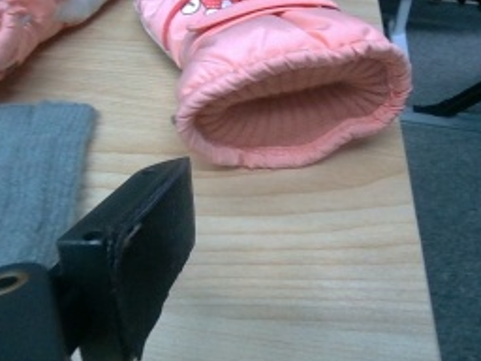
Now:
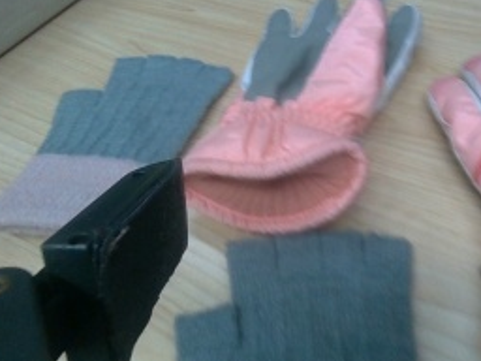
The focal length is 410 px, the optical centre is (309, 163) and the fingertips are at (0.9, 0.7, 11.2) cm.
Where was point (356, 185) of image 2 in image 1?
[1, 36]
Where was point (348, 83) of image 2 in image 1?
out of view
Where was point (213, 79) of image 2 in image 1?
out of view
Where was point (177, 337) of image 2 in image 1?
out of view
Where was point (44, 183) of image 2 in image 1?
out of view
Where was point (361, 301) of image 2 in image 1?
[12, 152]
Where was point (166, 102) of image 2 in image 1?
out of view
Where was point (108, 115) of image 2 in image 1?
out of view
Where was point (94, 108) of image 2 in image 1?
out of view
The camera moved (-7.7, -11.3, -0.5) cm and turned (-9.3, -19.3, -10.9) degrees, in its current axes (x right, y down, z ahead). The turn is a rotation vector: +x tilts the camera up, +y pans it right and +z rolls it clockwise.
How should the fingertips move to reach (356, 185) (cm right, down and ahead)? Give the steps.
Same point in image 1: (1, 36)
Lens distortion: small
Without the rotation = (1, 36) rotated by (9.3, 19.3, 10.9) degrees = (196, -54)
Shift in y = -54 − 185 = -239 px
Pixels from centre = -54 − 163 = -217 px
Depth = (focal length × move down − pixels from centre × move ahead) / shift = (410 × (-11.3) − (-217) × (-0.5)) / (-239) = (-4633 − 108.5) / (-239) = -4741.5 / (-239) = 19.8 cm
Right of the camera = (x − centre x) × depth / focal length = (356 − 309) × 19.8 / 410 = 2.3 cm
Down from the camera = (y − centre y) × depth / focal length = (185 − 163) × 19.8 / 410 = 1.1 cm
Offset = (right, down, depth) − fingertips = (2.3, 1.1, 19.8) − (0.9, 0.7, 11.2) = (1.4, 0.4, 8.6) cm
Would closing now pinch that exact spot? no
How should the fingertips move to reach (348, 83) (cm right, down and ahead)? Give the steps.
Same point in image 1: out of view, so can't triangulate
Depth by eye ≈ 22.8 cm
Right of the camera = (x − centre x) × depth / focal length = (348 − 309) × 22.8 / 410 = 2.2 cm
Down from the camera = (y − centre y) × depth / focal length = (83 − 163) × 22.8 / 410 = -4.4 cm
Offset = (right, down, depth) − fingertips = (2.2, -4.4, 22.8) − (0.9, 0.7, 11.2) = (1.3, -5.1, 11.6) cm
Would closing now pinch that exact spot? no
